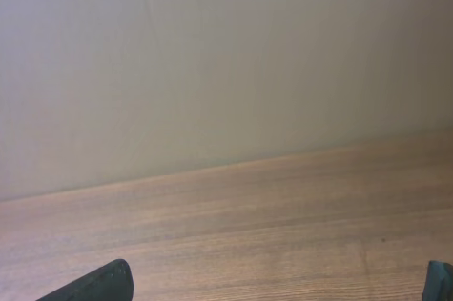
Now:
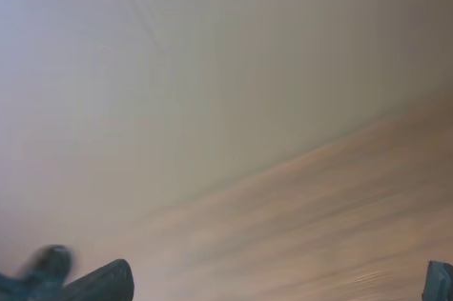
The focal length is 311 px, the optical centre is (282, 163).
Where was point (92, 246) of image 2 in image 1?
[9, 201]
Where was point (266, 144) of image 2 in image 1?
[231, 139]
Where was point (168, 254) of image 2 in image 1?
[100, 228]
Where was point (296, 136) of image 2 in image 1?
[262, 139]
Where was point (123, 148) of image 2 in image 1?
[77, 104]
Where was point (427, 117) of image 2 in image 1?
[389, 153]
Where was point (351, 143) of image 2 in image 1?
[314, 159]
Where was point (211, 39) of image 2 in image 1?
[203, 20]
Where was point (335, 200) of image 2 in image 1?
[288, 210]
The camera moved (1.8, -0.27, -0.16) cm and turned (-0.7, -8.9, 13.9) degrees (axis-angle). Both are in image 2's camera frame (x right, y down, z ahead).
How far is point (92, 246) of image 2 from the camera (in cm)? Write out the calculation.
Match in image 1: (9, 201)
Lens distortion: too large to triangulate
Estimated depth ~ 77.8 cm
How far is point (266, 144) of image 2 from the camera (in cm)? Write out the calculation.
Match in image 1: (231, 139)
Lens distortion: small
Without the rotation = (231, 139) rotated by (0.7, 8.9, -13.9) degrees = (275, 143)
Disparity in x = 275 - 266 = 9 px, too small to triangulate
Estimated depth ~ 63.7 cm
